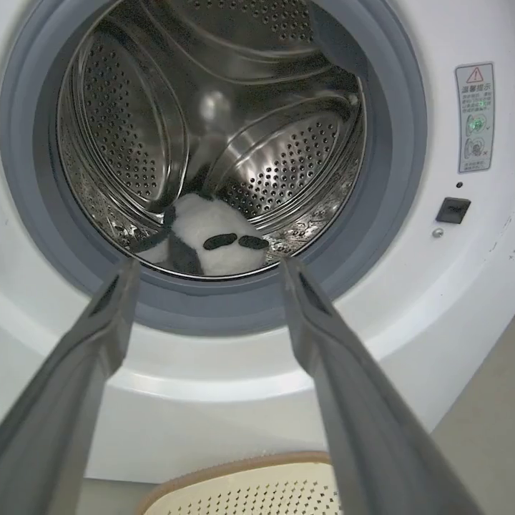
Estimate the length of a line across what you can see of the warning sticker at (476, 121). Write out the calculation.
Real size ≈ 8.2 cm
Opposite edges: (474, 65), (478, 171)
Size in the image = √((478 − 474)² + (171 − 65)²) = 106 px
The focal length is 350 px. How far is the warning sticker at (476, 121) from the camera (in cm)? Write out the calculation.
Depth = focal length × real size / size in the image = 350 × 8.2 / 106 = 27.1 cm
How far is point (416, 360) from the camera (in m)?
0.35
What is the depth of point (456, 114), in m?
0.25
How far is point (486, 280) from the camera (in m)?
0.30
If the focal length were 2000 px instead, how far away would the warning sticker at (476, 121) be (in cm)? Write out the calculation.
Depth = focal length × real size / size in the image = 2000 × 8.2 / 106 = 154.7 cm
